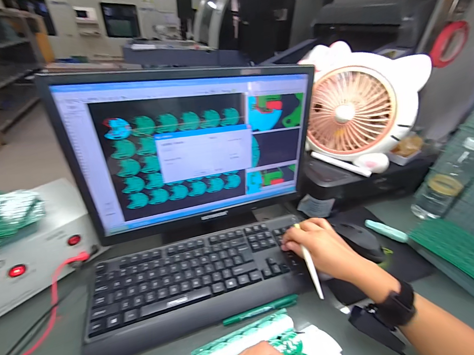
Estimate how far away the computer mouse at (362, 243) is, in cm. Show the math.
Edge pixels: (340, 222), (381, 263)
Actual size: about 13.1 cm
Size in pixels = sqrt((381 - 340)^2 + (263 - 222)^2) = 58 px
Focal length: about 220 px
Distance = focal length * actual size / size in pixels = 220 * 13.1 / 58 = 49.7 cm
